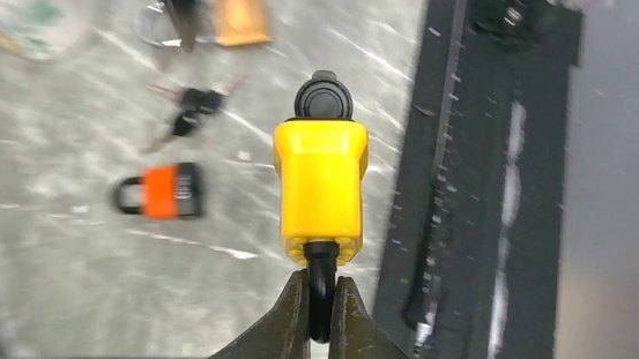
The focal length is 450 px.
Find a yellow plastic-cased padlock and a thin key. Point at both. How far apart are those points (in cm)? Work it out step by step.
Yellow plastic-cased padlock: at (319, 154), depth ≈ 12.8 cm
Thin key: at (185, 122), depth ≈ 38.8 cm
Difference across the image ≈ 15.0 cm
Depth difference = 38.8 - 12.8 = 26.0 cm
Straight-line distance = √(difference across the image² + depth difference²) = √(15.0² + 26.0²) = 30.0 cm
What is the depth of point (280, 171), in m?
0.14
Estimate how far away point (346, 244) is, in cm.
12.9
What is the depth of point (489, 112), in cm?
42.3
